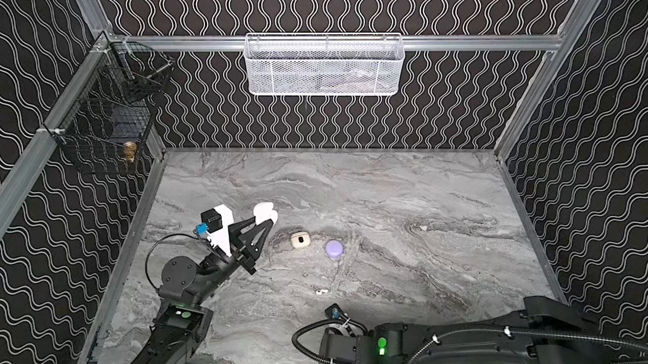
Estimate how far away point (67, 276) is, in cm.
81.1
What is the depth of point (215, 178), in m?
1.151
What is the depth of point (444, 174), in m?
1.174
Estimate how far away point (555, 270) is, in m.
0.999
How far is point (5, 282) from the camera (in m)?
0.642
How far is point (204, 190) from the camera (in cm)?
112.6
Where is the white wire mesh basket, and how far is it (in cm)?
(290, 65), 103.8 cm
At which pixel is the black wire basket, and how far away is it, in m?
(104, 123), 0.955 m
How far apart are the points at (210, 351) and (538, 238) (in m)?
0.969
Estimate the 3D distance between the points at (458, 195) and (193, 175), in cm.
84.3
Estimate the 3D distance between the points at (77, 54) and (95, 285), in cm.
57.3
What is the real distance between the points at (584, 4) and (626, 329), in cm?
74.1
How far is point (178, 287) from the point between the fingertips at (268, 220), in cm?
21.8
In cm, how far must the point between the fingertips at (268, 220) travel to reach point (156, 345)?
28.8
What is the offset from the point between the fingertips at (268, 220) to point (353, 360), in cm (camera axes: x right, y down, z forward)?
15.6, 22.1, -12.9
